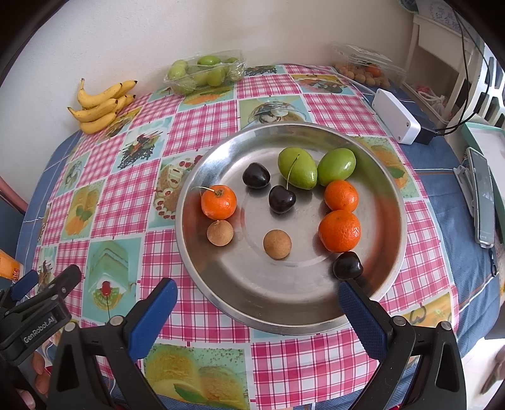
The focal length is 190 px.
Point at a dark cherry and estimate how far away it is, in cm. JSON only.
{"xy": [255, 177], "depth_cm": 20.9}
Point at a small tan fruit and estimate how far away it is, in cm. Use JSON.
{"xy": [220, 231], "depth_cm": 18.5}
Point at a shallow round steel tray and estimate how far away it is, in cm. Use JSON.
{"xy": [290, 295], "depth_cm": 16.9}
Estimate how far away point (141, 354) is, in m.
0.055
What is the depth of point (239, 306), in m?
0.147
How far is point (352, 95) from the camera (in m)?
0.300
